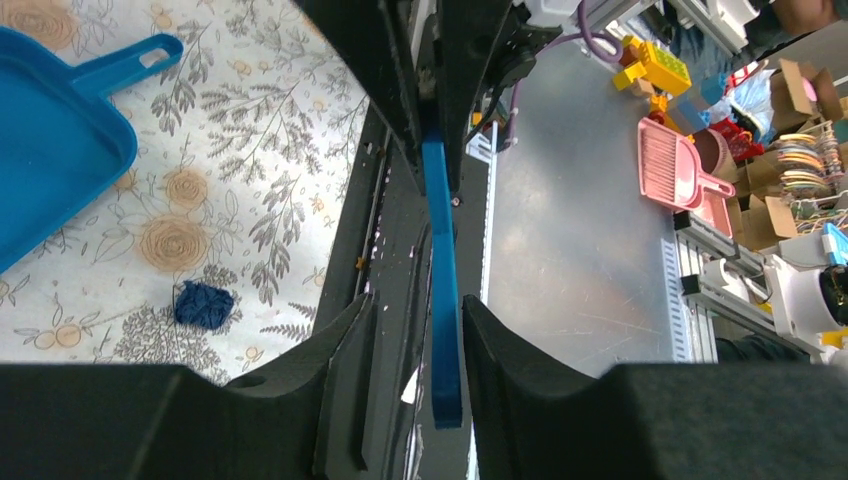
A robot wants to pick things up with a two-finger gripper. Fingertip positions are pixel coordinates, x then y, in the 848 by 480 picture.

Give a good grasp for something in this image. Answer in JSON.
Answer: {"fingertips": [[157, 296], [244, 317]]}

